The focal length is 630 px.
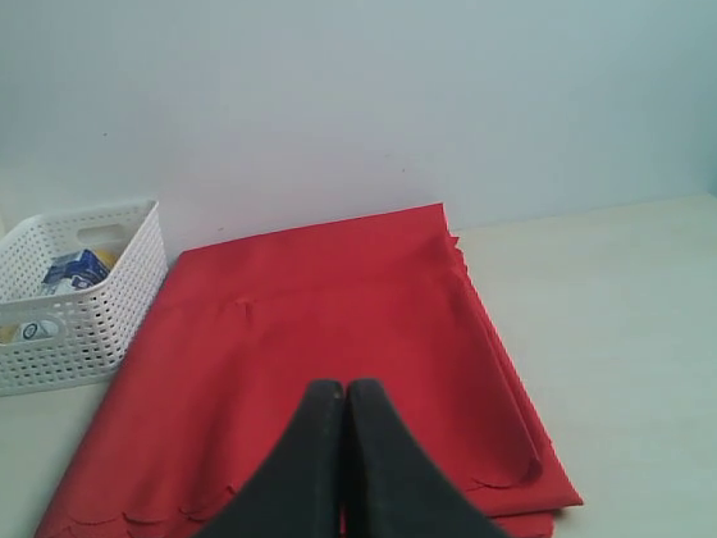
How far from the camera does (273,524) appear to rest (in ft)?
0.236

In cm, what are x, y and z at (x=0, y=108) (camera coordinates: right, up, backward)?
(-35.5, 16.0, -61.8)

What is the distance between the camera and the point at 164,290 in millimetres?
632

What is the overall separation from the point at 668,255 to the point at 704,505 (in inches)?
12.12

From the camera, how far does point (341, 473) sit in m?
0.098

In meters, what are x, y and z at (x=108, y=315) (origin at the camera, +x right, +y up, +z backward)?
(-0.203, -0.038, -0.510)

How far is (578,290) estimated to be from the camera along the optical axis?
0.571m

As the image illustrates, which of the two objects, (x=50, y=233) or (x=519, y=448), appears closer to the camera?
(x=519, y=448)

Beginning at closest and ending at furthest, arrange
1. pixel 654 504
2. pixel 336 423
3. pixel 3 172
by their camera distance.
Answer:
pixel 336 423
pixel 654 504
pixel 3 172

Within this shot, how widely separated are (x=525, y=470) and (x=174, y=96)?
0.474 metres

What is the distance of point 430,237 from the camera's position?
64.7 centimetres

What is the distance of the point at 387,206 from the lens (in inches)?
27.68

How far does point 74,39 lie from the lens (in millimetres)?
589

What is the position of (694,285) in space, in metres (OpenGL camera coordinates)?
(0.289, -0.013, -0.558)

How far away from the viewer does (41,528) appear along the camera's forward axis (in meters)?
0.375

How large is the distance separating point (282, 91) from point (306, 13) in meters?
0.078

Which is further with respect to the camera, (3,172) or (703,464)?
(3,172)

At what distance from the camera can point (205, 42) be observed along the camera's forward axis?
23.57 inches

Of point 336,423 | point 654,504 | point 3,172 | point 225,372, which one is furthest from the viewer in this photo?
point 3,172

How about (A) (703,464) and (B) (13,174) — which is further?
(B) (13,174)

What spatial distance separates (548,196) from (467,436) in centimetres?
38.4

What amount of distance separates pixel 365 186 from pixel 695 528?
1.462 feet

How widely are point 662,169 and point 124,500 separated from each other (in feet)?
2.031
